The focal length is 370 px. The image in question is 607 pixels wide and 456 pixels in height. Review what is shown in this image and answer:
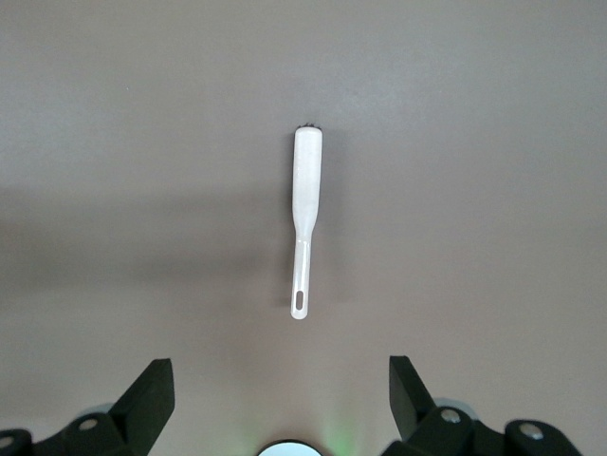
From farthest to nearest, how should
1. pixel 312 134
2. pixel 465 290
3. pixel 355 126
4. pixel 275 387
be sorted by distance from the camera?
pixel 275 387, pixel 465 290, pixel 355 126, pixel 312 134

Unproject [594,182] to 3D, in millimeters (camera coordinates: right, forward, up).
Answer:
(454, 572, 73)

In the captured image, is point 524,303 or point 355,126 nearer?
point 355,126

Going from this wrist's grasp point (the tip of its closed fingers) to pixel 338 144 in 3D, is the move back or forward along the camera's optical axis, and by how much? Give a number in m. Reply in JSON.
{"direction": "forward", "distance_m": 0.395}

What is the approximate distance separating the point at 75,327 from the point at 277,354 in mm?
356

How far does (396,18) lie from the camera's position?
1.693 feet

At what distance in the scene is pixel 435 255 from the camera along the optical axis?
0.60 metres

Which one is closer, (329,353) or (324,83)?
(324,83)

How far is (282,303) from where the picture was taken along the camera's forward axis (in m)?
0.62

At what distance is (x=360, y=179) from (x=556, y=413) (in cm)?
57.7

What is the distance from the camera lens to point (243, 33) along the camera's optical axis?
52.1 centimetres

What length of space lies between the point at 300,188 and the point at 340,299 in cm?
21.0

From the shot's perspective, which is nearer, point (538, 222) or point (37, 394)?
point (538, 222)

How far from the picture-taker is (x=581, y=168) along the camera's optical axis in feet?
1.86

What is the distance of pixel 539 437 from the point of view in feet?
0.30

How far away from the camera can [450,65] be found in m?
0.53

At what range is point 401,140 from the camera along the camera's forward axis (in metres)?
0.56

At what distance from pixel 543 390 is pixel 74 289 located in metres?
0.85

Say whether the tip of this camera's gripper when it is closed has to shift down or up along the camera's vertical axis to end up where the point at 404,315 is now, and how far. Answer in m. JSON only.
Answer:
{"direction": "down", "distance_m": 0.088}

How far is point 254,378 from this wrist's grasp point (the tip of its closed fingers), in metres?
0.54

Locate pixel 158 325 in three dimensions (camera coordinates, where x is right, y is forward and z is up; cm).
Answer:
(-25.5, 63.5, -16.6)

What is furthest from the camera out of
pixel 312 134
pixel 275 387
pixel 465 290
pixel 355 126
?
pixel 275 387

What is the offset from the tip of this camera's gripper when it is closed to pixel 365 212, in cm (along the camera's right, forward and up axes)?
(10.6, 42.1, 8.7)

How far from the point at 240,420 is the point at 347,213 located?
43.7 cm

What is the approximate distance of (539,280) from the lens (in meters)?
0.61

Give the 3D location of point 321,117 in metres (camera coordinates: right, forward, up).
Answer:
(0.024, 0.549, 0.168)

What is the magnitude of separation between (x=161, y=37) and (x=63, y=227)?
338 mm
